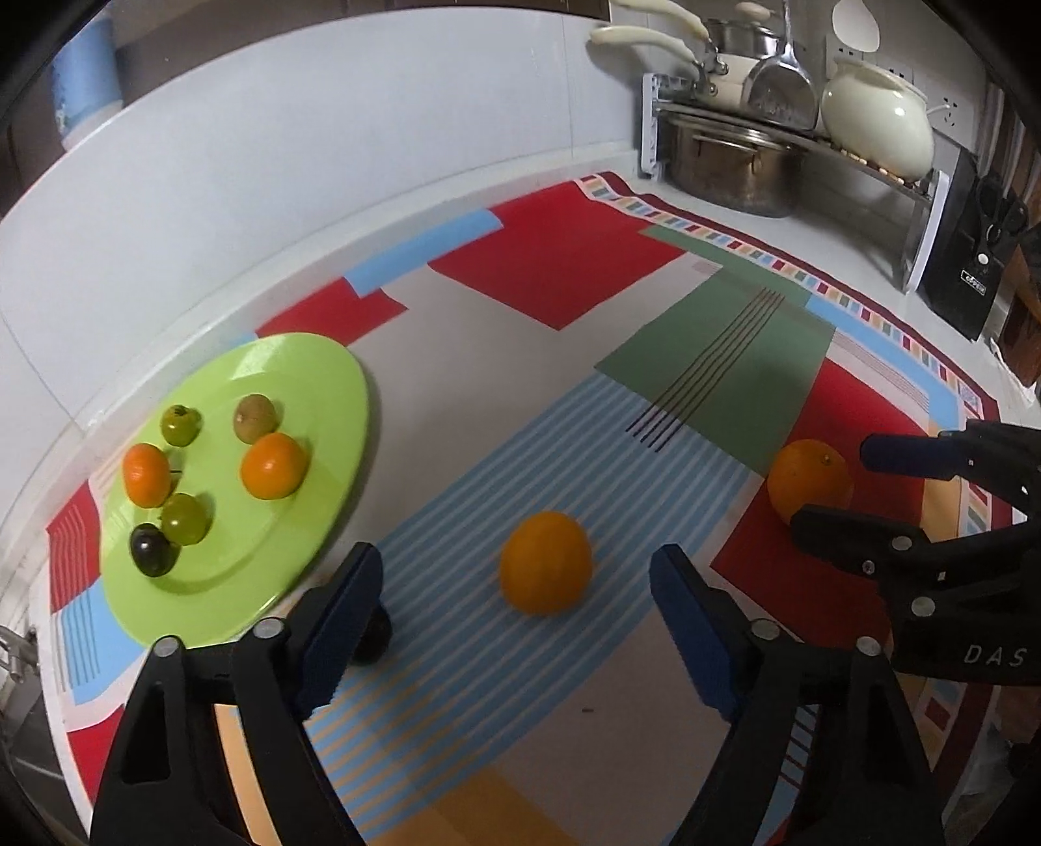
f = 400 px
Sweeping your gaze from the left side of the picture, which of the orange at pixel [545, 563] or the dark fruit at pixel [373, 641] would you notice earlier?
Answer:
the dark fruit
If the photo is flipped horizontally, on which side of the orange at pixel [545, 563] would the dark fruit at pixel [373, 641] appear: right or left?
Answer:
right
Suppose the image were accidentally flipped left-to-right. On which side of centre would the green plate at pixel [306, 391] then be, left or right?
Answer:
right
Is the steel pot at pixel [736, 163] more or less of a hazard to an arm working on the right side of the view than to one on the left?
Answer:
more
